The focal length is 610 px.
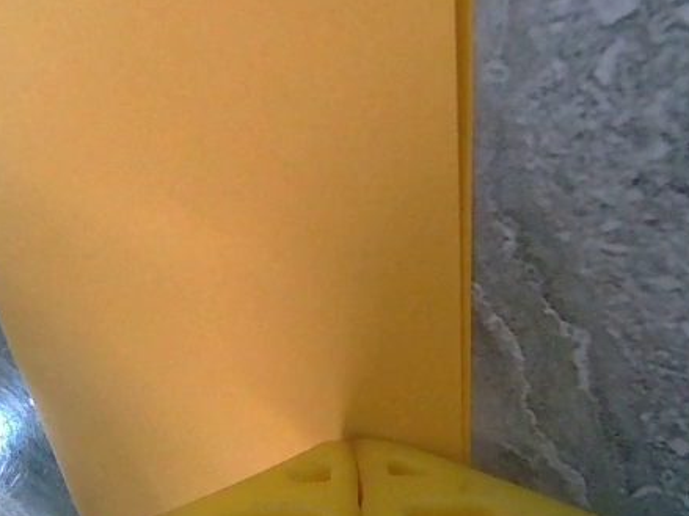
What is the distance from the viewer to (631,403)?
0.067 m

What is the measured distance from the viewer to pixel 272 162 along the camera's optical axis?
0.249 feet

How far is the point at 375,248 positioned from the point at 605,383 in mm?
30

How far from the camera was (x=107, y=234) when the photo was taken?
9.8 cm

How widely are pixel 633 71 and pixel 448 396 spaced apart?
4.5cm

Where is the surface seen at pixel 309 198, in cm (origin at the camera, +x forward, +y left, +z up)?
(7.5, 0.4, 0.7)

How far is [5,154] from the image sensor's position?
102mm

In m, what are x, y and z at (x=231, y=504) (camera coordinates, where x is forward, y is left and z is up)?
(0.072, 0.013, -0.028)

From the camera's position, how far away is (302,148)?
73mm

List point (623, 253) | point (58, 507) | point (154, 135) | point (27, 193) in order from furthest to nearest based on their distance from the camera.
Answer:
point (58, 507)
point (27, 193)
point (154, 135)
point (623, 253)

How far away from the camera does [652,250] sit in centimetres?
5.8

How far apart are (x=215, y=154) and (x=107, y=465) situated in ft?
0.284

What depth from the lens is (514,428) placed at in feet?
0.252

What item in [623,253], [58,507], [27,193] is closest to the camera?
[623,253]

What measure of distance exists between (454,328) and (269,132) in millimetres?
33

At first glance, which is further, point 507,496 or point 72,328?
point 72,328

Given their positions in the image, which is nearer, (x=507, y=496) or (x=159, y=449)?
(x=507, y=496)

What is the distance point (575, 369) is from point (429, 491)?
22 mm

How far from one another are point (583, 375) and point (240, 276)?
0.153 feet

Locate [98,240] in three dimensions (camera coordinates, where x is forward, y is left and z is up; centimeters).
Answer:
(10.0, 4.0, 0.3)

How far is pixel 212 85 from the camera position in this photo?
0.246 feet

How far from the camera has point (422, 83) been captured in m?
0.062

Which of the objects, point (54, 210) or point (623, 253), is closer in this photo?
point (623, 253)
